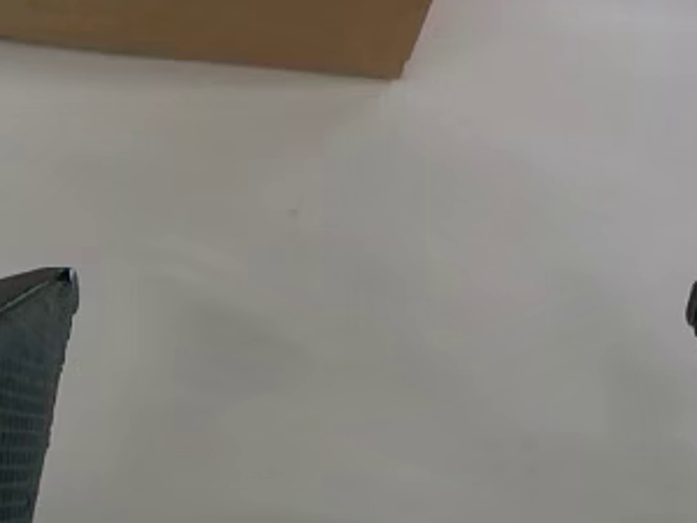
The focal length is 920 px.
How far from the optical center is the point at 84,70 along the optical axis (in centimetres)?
16.6

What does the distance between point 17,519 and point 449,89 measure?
135 mm

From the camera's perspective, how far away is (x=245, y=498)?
0.109 metres

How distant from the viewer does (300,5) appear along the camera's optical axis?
17.7 cm

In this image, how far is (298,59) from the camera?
0.186 m

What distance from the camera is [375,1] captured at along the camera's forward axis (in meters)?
0.180

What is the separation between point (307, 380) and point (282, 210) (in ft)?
0.120

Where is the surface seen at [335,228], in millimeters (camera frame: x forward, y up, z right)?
(152, 5, -2)

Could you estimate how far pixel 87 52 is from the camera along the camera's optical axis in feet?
0.573

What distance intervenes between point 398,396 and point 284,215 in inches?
1.58

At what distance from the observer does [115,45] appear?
0.578 feet

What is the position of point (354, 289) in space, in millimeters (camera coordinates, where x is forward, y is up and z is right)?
(142, -4, 1)

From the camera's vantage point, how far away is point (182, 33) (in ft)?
0.583

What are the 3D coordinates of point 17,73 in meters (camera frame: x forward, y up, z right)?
(0.164, 0.034, -0.061)

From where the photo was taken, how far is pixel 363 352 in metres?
0.133
